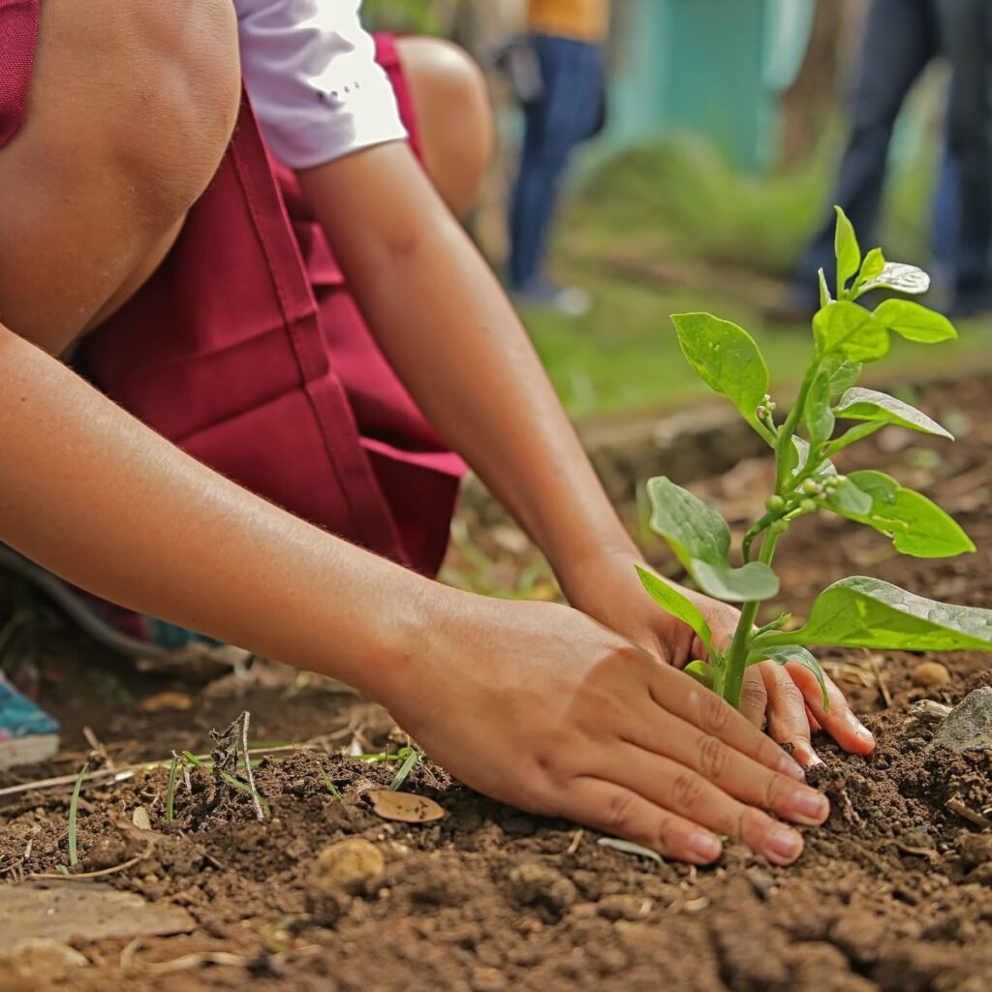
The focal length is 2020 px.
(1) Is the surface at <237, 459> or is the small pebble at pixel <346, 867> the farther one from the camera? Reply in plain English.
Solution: That's the surface at <237, 459>.
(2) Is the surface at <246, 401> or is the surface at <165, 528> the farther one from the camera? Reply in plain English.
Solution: That's the surface at <246, 401>.
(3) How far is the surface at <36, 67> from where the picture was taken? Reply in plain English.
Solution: That's 32.5 in.
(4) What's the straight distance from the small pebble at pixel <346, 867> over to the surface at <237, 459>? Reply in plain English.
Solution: approx 12.2 in
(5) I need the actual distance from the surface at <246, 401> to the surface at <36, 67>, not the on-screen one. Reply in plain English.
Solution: Just about 8.5 in.
